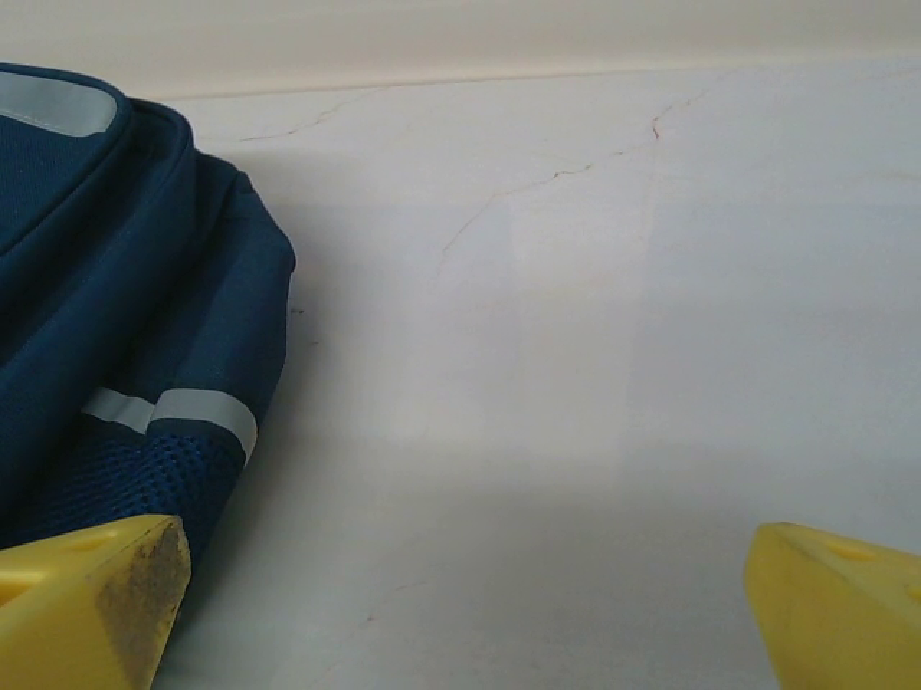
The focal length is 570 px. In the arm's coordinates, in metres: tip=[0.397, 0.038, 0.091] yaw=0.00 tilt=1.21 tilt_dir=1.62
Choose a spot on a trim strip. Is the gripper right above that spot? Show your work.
Trim strip: pixel (216, 408)
Going straight down, the gripper lands at: (500, 666)
Offset right in the picture: about -0.078 m
Offset up in the picture: about 0.059 m
Picture right, in the arm's axes = (cos(yaw), sin(yaw)) = (cos(0.00), sin(0.00)) = (1.000, 0.000)
Picture up, in the arm's axes = (-sin(yaw), cos(yaw)) = (0.000, 1.000)
Move = offset right * picture right + offset up * picture up = -0.078 * (1.000, 0.000) + 0.059 * (0.000, 1.000) = (-0.078, 0.059) m
Goal = tip + move = (0.397, 0.038) + (-0.078, 0.059) = (0.319, 0.097) m
Distance to move = sqrt((-0.078)^2 + 0.059^2) = 0.098 m
Lined up (within 0.02 m)? 0.098 >= 0.02, so no
